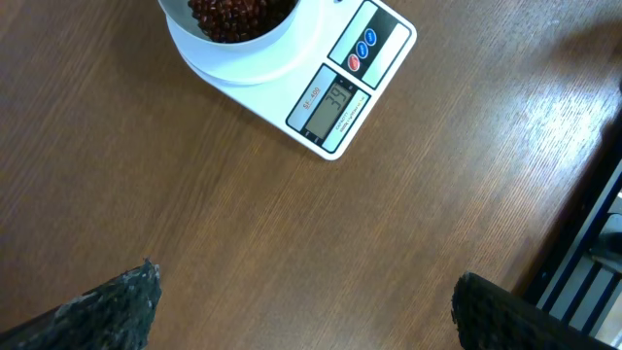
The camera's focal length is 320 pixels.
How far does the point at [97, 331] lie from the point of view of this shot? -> 6.9 centimetres
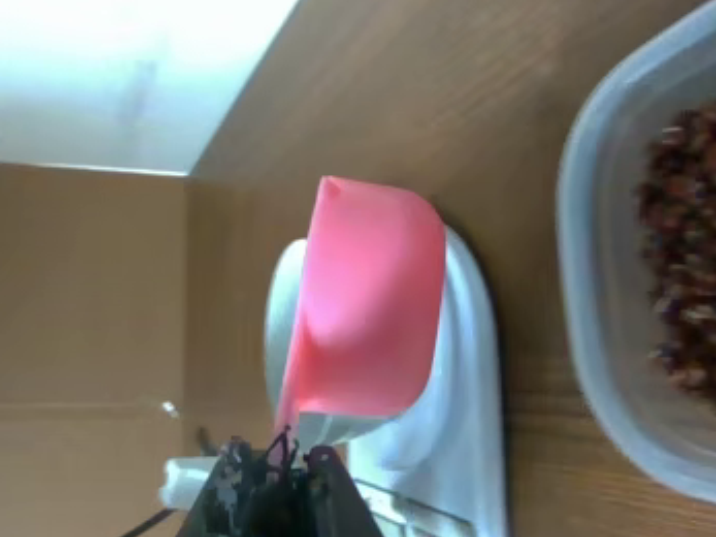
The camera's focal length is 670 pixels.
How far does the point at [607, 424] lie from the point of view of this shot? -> 18.9 centimetres
